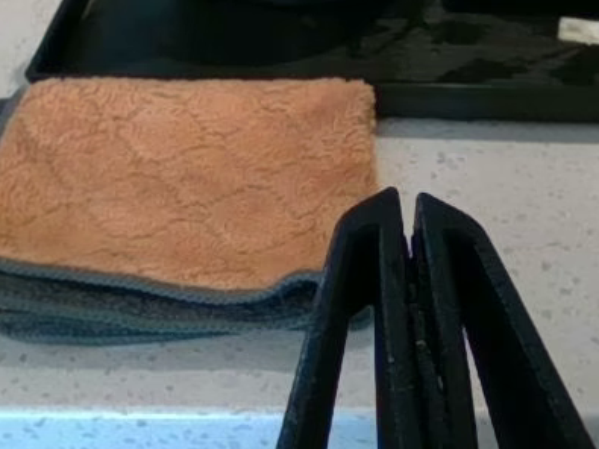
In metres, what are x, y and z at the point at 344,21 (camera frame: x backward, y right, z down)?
(-0.476, 0.022, -0.095)

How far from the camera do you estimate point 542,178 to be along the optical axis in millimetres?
383

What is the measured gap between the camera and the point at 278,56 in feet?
1.48

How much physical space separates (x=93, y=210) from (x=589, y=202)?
0.18m

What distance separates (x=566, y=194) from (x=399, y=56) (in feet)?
0.38

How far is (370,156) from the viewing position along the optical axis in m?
0.36

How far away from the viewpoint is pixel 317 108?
0.38 meters

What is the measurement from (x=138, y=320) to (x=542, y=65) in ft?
0.77

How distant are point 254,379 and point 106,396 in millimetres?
44

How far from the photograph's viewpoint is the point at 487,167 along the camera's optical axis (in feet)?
1.27

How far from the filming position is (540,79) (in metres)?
0.43

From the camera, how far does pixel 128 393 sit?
0.962ft

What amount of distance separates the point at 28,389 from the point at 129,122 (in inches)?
4.56

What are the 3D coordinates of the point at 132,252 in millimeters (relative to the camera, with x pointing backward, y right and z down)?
(-317, -52, 9)

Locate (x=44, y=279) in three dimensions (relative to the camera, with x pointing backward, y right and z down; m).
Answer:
(-0.309, -0.078, 0.018)

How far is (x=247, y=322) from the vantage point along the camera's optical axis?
0.992 ft

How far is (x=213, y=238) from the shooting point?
32.2cm
